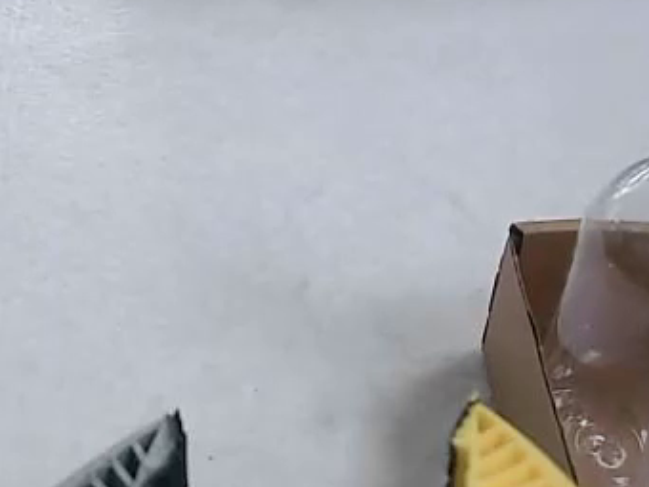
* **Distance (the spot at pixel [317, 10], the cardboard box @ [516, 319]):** 223 mm
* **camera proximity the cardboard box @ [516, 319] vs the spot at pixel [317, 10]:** the cardboard box @ [516, 319]
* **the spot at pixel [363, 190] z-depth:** 321 mm
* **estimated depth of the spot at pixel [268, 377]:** 260 mm
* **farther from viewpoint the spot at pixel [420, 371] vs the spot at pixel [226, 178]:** the spot at pixel [226, 178]
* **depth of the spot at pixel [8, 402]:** 249 mm
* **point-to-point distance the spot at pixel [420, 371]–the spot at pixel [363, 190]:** 83 mm
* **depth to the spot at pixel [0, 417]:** 245 mm
